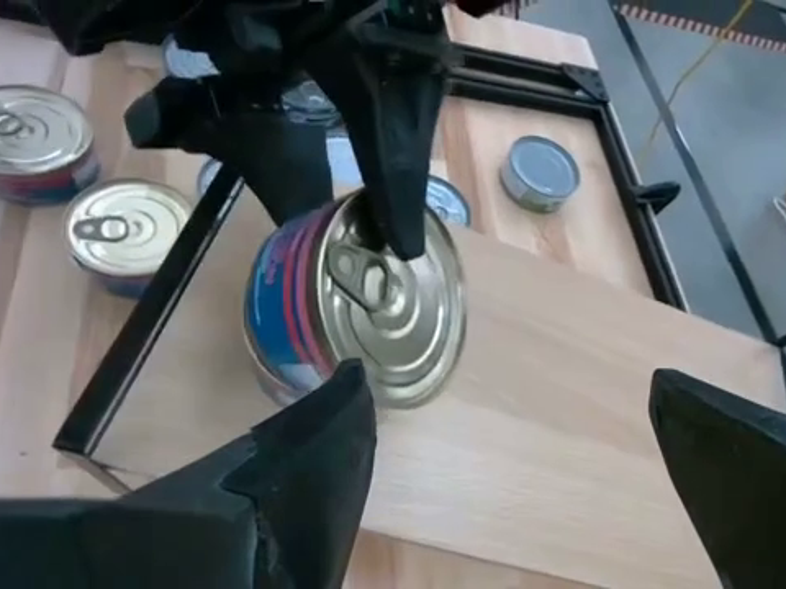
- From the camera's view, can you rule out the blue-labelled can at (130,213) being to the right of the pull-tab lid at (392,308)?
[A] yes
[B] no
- [A] yes
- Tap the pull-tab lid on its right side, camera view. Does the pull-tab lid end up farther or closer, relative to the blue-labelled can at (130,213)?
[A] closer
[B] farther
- [A] closer
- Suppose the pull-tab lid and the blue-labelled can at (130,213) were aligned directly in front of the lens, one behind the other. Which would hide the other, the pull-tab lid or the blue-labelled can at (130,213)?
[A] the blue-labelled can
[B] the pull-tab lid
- [B] the pull-tab lid
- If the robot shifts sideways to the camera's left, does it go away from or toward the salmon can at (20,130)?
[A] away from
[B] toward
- [B] toward
